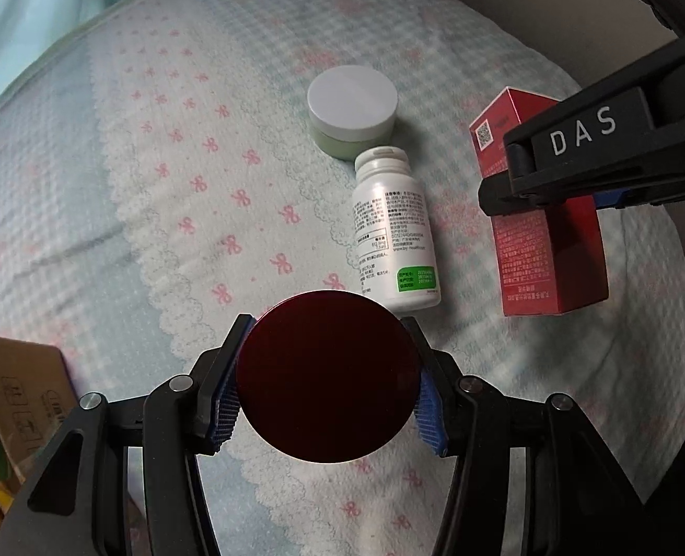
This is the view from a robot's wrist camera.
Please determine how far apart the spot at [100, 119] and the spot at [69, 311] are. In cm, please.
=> 20.9
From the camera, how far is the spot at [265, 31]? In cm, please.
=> 27.1
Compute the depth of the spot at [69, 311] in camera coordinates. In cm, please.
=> 20.5
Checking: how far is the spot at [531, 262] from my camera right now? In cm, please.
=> 12.5
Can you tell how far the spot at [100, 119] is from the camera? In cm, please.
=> 24.3
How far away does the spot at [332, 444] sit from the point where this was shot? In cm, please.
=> 8.5
